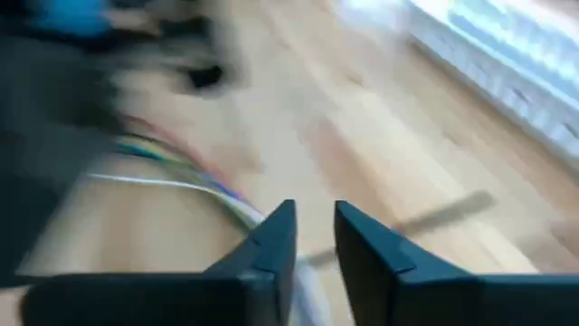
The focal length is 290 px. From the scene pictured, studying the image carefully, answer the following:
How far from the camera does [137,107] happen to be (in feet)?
0.970

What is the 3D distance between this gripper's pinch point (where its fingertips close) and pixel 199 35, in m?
0.088

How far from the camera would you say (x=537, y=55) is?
0.242 meters

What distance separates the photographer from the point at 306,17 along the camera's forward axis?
374 mm

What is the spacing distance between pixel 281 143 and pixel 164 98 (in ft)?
0.465

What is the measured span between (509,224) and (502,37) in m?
0.172

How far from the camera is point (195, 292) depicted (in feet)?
0.112

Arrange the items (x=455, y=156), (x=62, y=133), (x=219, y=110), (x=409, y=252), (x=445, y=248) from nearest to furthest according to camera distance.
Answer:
(x=409, y=252) < (x=62, y=133) < (x=445, y=248) < (x=455, y=156) < (x=219, y=110)

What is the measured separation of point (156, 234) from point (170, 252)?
19mm

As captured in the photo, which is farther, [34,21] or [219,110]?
[219,110]

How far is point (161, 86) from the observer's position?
31.3 centimetres

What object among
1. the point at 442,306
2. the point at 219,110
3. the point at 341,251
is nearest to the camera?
the point at 442,306

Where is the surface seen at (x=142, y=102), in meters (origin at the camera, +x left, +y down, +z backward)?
(0.151, -0.062, -0.299)

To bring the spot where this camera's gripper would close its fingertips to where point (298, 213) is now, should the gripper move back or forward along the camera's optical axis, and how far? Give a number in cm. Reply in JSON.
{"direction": "forward", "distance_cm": 9.8}

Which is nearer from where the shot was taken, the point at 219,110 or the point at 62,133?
the point at 62,133

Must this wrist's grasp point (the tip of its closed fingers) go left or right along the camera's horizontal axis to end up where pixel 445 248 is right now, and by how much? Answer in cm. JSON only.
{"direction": "right", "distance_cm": 8.7}

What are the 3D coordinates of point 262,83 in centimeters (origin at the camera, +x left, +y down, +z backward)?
(2.8, -8.1, -30.0)

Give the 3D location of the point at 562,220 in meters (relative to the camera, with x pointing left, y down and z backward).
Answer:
(-0.175, 0.036, -0.186)

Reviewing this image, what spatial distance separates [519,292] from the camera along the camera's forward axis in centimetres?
3.4

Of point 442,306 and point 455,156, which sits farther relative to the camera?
point 455,156

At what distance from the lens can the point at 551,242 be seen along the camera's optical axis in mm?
179

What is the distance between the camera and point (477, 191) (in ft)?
0.672

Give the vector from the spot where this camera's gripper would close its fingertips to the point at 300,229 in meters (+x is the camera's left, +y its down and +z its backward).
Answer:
(0.003, 0.026, -0.090)

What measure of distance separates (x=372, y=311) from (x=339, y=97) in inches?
8.99

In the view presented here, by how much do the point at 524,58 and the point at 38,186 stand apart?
34.5 centimetres

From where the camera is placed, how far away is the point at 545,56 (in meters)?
0.236

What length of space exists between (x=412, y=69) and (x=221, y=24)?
0.247 m
